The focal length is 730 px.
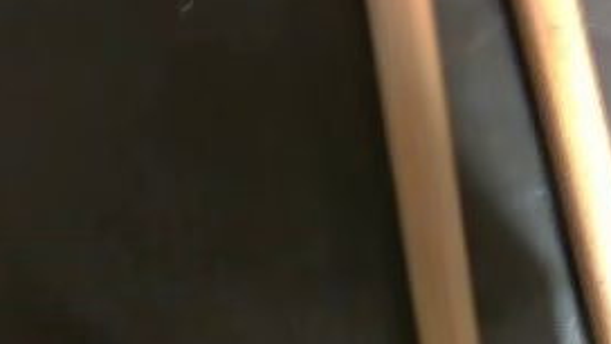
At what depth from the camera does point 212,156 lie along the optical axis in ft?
0.30

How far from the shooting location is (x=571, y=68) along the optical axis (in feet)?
0.31

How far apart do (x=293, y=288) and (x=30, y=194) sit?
3.4 centimetres

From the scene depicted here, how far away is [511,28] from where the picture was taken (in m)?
0.10

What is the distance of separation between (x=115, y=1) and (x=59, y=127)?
16mm

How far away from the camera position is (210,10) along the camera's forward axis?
90 millimetres

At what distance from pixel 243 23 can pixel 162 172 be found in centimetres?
2.1

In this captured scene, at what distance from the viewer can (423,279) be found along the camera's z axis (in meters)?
0.10

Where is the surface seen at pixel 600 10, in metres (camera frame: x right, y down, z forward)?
(0.040, -0.022, 0.096)

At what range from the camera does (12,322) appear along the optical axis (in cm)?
9.4

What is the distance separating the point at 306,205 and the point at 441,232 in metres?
0.02

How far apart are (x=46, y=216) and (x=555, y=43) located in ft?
0.22

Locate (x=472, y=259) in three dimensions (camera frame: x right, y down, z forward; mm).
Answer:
(23, 12, 100)

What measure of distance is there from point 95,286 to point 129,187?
0.01 m

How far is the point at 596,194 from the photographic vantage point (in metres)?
0.10

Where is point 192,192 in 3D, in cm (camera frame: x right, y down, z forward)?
(-1.4, 0.3, 9.3)

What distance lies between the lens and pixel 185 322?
9.6 centimetres

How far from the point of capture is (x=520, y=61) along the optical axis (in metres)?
0.10
